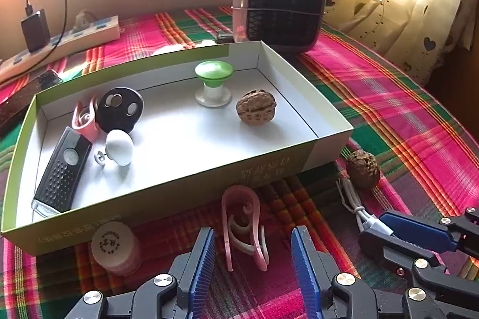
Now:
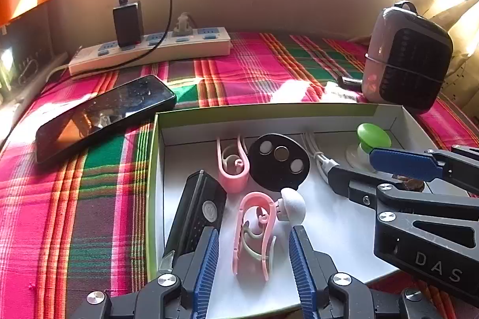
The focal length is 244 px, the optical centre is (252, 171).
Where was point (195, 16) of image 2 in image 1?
[95, 11]
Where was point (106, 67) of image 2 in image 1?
[20, 73]
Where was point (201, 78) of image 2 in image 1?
[89, 63]
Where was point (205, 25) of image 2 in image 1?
[103, 17]
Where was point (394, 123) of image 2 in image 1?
[259, 60]
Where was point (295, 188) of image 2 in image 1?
[131, 127]
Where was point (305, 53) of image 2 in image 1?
[192, 22]
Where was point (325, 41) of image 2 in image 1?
[220, 9]
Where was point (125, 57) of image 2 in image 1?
[34, 60]
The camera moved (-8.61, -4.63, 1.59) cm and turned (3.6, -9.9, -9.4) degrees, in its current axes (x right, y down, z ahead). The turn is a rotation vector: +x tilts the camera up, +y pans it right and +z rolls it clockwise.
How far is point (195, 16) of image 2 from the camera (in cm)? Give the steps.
In image 1: (95, 11)
Lens distortion: too large to triangulate
Depth: about 39.8 cm
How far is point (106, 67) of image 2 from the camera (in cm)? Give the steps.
In image 1: (20, 73)
Lens distortion: too large to triangulate
Depth: about 28.4 cm
